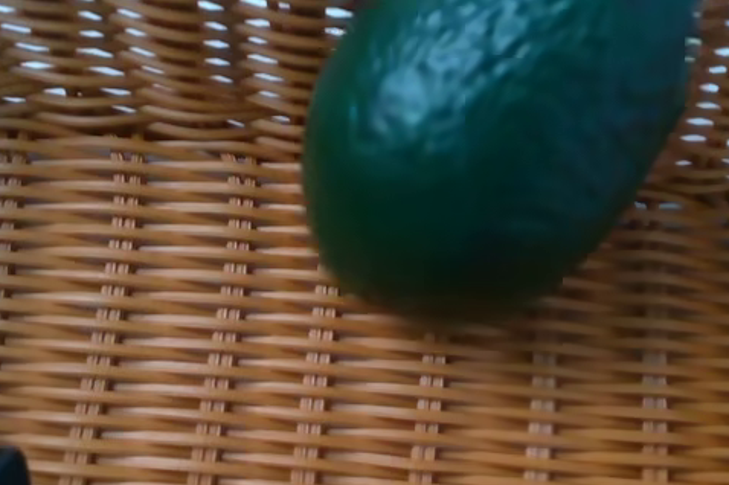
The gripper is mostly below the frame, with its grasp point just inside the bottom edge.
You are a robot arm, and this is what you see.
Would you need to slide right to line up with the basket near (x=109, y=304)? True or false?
False
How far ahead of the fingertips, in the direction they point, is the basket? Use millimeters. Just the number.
95
